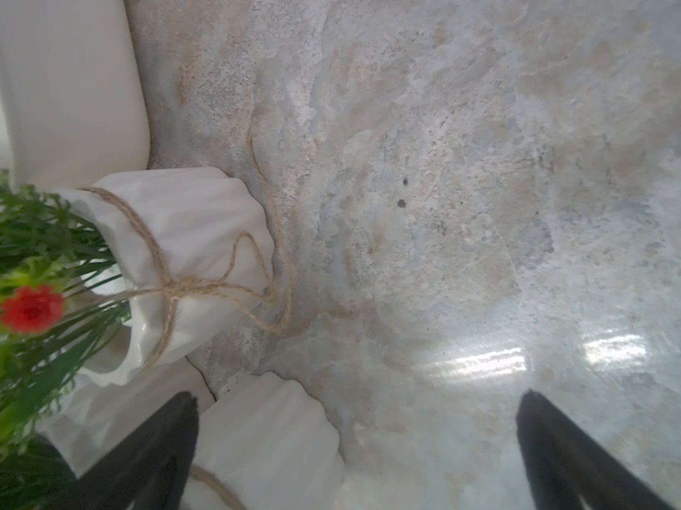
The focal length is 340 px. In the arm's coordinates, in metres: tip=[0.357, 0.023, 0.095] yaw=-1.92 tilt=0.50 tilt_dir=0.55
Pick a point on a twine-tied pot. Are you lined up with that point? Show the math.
Twine-tied pot: at (194, 252)
Where the gripper would land: (434, 293)
Offset right in the image ≈ -0.102 m
Offset up in the image ≈ 0.026 m
Image right, in the arm's axes = (cos(yaw), sin(yaw)) = (cos(-1.92), sin(-1.92)) = (-0.342, -0.940)
Image up, in the arm's axes = (-sin(yaw), cos(yaw)) = (0.940, -0.342)
Move = offset right * image right + offset up * image up = -0.102 * (-0.342, -0.940) + 0.026 * (0.940, -0.342) = (0.059, 0.087) m
Goal = tip + move = (0.357, 0.023) + (0.059, 0.087) = (0.416, 0.110) m
Distance to move = sqrt(0.059^2 + 0.087^2) = 0.105 m
Lined up (within 0.02 m)? 0.105 >= 0.02, so no
